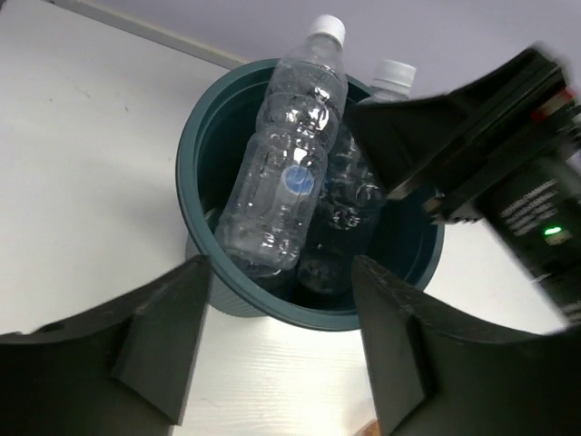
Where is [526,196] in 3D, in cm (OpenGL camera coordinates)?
(12.6, 1.4, -19.1)

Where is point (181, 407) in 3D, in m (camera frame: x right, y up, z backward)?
(-0.037, -0.061, -0.116)

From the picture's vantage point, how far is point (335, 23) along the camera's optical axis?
0.29 meters

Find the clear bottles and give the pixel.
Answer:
[286, 173]

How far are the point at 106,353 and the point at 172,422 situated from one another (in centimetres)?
5.2

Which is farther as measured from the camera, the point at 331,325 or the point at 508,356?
the point at 331,325

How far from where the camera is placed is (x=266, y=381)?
1.456ft

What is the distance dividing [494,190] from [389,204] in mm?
137

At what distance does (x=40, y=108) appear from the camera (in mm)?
450

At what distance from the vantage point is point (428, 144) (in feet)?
0.66

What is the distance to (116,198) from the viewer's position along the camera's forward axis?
449 millimetres

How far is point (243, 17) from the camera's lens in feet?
1.77

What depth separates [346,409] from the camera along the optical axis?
0.47 m

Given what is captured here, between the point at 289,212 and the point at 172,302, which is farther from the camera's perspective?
the point at 289,212

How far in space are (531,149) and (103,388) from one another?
0.21 metres

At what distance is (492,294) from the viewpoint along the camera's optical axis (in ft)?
2.14

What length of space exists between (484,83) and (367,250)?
7.22 inches

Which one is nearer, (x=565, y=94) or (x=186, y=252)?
(x=565, y=94)
